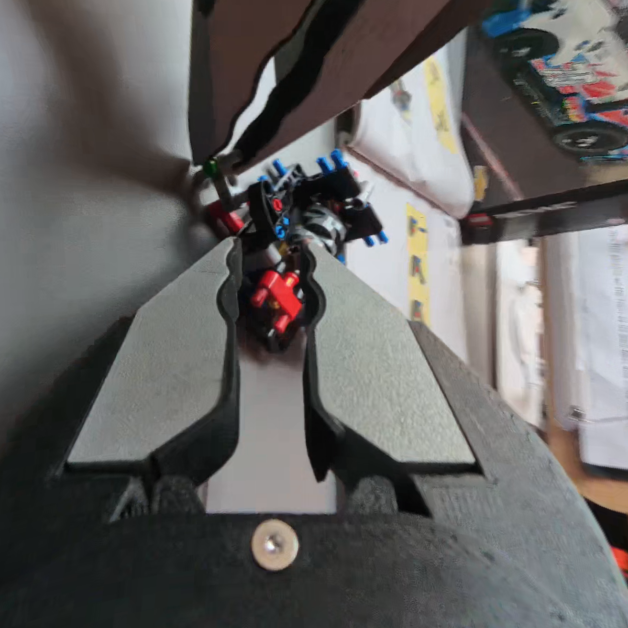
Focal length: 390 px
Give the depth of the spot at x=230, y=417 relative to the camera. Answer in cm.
7.6

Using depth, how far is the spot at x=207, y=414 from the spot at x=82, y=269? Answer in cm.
8.5

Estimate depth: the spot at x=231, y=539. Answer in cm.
5.2

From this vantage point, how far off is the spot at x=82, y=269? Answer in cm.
12.1

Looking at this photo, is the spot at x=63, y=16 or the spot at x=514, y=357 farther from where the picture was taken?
spot at x=514, y=357

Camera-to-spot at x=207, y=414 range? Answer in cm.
7.1

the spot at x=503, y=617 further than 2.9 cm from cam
yes

